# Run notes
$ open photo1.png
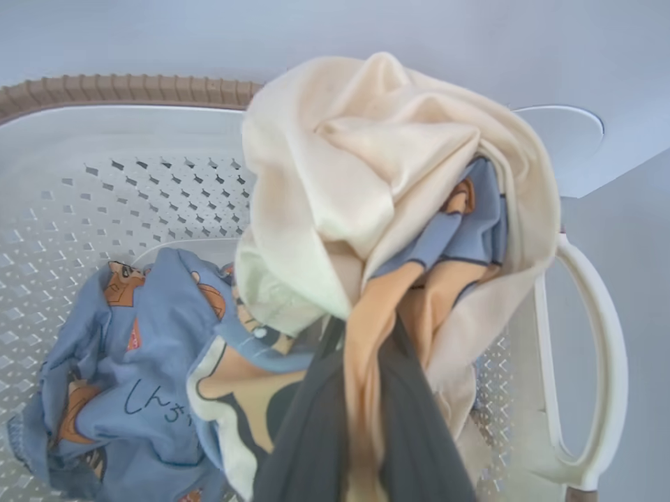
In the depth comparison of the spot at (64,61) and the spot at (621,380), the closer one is the spot at (621,380).
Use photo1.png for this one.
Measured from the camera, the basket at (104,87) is 168 millimeters away.
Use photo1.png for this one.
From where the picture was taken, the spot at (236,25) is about 147 millimeters away.
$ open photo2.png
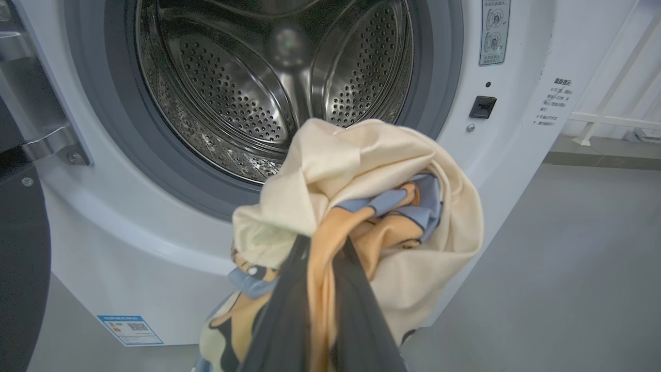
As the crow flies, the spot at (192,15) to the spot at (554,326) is 973 millimeters.
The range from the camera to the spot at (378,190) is 95 millimeters.
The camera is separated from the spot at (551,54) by 206 millimeters.
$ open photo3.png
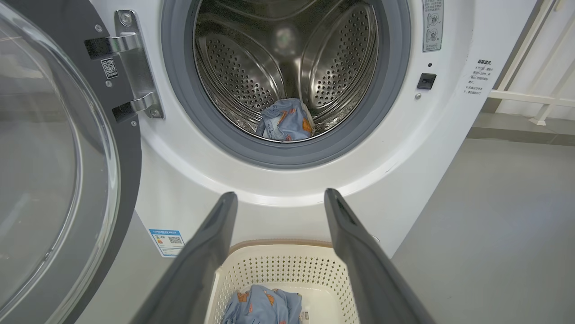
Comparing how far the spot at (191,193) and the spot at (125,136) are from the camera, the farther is the spot at (191,193).
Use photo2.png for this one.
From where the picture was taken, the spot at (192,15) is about 457 millimeters away.
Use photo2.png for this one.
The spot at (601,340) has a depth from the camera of 498 millimeters.
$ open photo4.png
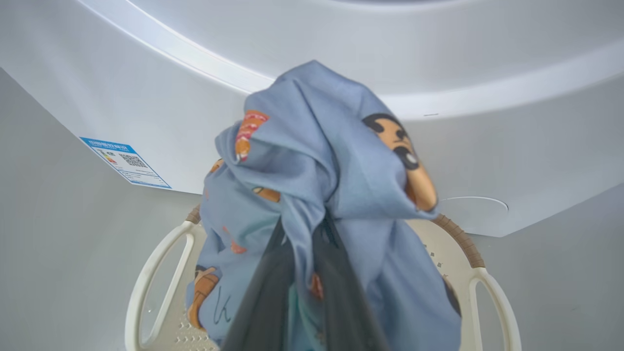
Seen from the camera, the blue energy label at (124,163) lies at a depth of 301 millimeters.
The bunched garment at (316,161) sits 82 millimeters from the camera.
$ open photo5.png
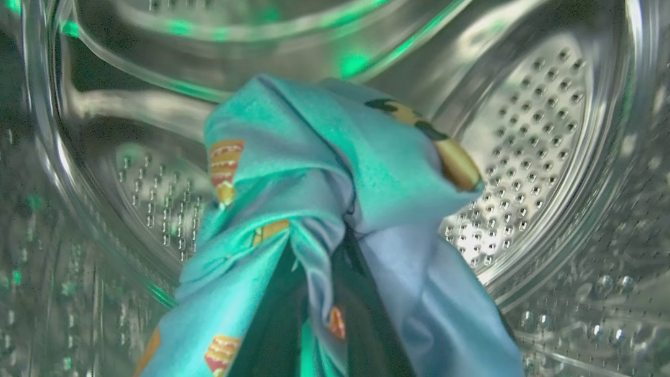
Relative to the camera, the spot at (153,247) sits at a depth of 289 millimeters.
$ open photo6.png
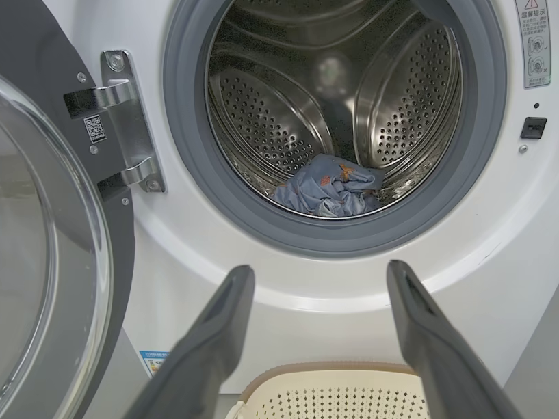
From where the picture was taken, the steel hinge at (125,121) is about 331 millimeters away.
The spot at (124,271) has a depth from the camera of 338 millimeters.
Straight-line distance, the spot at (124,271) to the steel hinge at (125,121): 141 millimeters.
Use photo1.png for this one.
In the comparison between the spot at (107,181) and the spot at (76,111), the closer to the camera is the spot at (76,111).
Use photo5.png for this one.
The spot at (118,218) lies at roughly 274 millimeters from the camera.
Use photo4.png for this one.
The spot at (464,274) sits 219 millimeters from the camera.
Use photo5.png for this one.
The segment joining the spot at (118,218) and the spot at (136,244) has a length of 29 millimeters.
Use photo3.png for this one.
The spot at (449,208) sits 721 millimeters from the camera.
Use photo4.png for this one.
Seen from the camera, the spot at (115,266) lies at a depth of 321 millimeters.
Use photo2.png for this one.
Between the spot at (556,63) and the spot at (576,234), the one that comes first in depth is the spot at (556,63).
